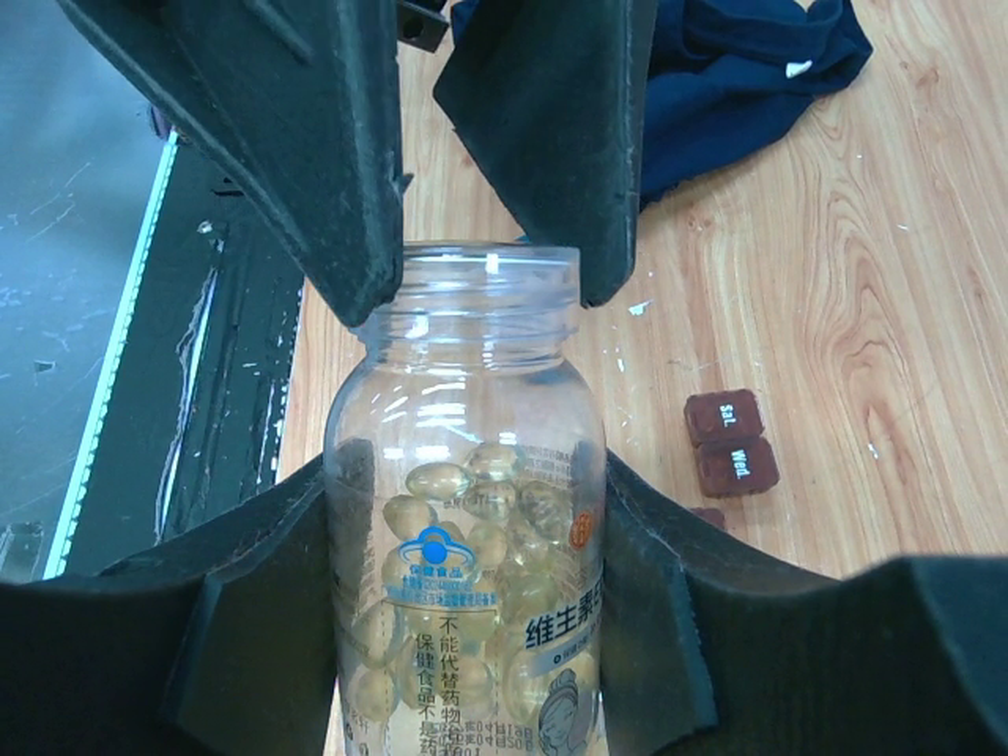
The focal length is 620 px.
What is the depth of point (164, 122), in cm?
49.1
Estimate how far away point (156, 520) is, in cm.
36.0
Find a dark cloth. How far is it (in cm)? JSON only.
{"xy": [722, 95], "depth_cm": 40.1}
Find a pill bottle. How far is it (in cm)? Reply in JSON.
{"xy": [463, 455], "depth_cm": 8.8}
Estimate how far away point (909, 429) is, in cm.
35.5
